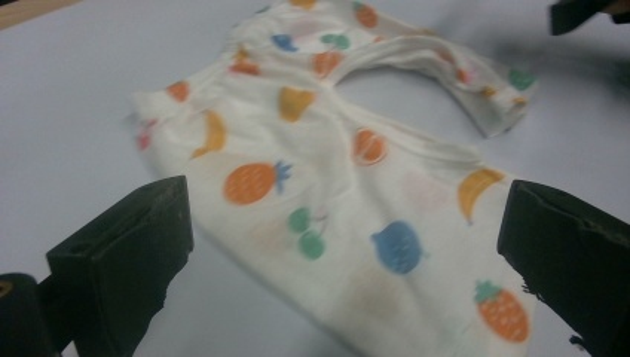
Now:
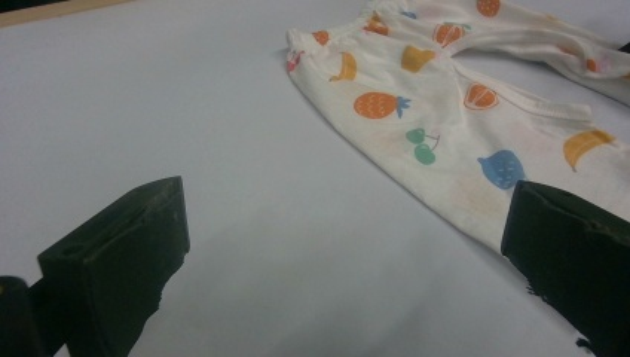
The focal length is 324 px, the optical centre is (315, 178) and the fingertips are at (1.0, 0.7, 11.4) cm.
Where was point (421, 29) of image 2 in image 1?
[295, 61]
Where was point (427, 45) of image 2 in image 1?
[304, 83]
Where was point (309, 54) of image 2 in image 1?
[164, 120]
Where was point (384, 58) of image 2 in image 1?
[258, 104]
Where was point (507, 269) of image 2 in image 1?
out of view
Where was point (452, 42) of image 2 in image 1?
[332, 69]
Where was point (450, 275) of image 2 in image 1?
out of view
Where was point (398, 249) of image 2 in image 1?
out of view
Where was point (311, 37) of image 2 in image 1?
[165, 95]
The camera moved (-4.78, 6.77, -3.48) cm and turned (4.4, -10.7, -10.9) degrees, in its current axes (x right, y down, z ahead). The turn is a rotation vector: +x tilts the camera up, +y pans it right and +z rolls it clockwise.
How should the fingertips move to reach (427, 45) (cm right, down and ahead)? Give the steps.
Same point in image 1: (304, 83)
Lens distortion: small
Without the rotation = (304, 83) rotated by (-4.4, 10.7, 10.9) degrees = (380, 113)
Shift in y = 113 - 45 = 68 px
Pixels from centre = 113 - 178 = -65 px
Depth = (focal length * move down - pixels from centre * move ahead) / shift = (324 * 6.77 - (-65) * (-3.48)) / 68 = (2193.48 - 226.2) / 68 = 1967.28 / 68 = 28.9 cm
Right of the camera ≈ 10.0 cm
Down from the camera ≈ -12.0 cm
From the fingertips = (right, down, depth) - fingertips = (10.0, -12.0, 28.9) - (1.0, 0.7, 11.4) = (9.0, -12.7, 17.5) cm
Between the fingers? no
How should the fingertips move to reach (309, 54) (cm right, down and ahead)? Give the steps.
Same point in image 1: (164, 120)
Lens distortion: small
Without the rotation = (164, 120) rotated by (-4.4, 10.7, 10.9) degrees = (244, 128)
Shift in y = 128 - 54 = 74 px
Pixels from centre = 128 - 178 = -50 px
Depth = (focal length * move down - pixels from centre * move ahead) / shift = (324 * 6.77 - (-50) * (-3.48)) / 74 = (2193.48 - 174) / 74 = 2019.48 / 74 = 27.3 cm
Right of the camera = (x - centre x) * depth / focal length = (309 - 315) * 27.3 / 324 = -0.5 cm
Down from the camera = (y - centre y) * depth / focal length = (54 - 178) * 27.3 / 324 = -10.4 cm
From the fingertips = (right, down, depth) - fingertips = (-0.5, -10.4, 27.3) - (1.0, 0.7, 11.4) = (-1.5, -11.1, 15.9) cm
Between the fingers? no
